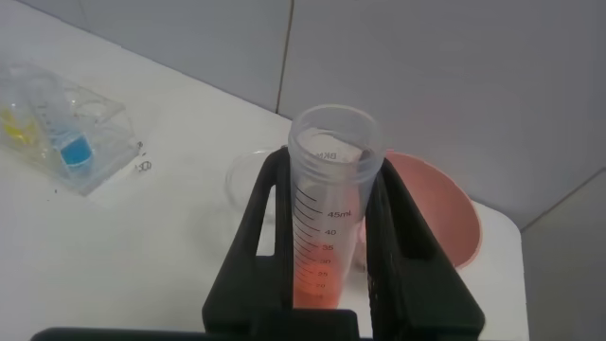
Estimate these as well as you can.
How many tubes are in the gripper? There is one tube in the gripper.
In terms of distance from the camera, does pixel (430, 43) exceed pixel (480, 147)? No.
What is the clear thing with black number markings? It is a graduated plastic tube marked in millilitres.
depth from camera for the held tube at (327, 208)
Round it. 0.11 metres.
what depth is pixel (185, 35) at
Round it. 0.47 metres.
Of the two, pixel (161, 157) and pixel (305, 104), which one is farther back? Pixel (305, 104).
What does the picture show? A black gripper holds a clear graduated tube over a white surface, with a pink round object behind it and a clear plastic bag off to the left.
